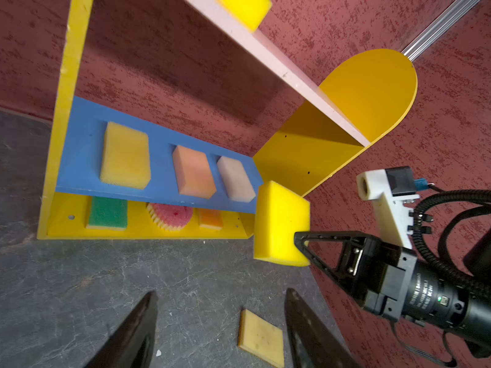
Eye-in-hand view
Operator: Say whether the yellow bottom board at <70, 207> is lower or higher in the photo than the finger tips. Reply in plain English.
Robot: In the photo, the yellow bottom board at <70, 207> appears higher than the finger tips.
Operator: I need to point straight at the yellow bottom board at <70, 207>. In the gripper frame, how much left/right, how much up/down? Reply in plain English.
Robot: It's 28.0 centimetres to the left and 12.8 centimetres down in the gripper's frame.
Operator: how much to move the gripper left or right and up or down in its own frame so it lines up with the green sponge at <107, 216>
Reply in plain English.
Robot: To center the green sponge at <107, 216> on the tool axis, the gripper moves 21.7 centimetres to the left and 14.9 centimetres down.
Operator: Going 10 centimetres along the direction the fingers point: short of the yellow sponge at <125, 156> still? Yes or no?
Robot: yes
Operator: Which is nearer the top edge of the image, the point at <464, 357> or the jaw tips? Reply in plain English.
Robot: The jaw tips are nearer the top of the image than the point at <464, 357>.
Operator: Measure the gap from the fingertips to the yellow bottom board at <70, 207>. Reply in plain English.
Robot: My estimate: 41.2 centimetres.
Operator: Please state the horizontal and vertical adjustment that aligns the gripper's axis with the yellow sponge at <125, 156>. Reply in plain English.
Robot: To center the yellow sponge at <125, 156> on the tool axis, the gripper moves 15.0 centimetres to the left and 2.7 centimetres down.
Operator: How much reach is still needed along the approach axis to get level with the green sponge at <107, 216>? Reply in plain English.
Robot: 27.6 centimetres forward.
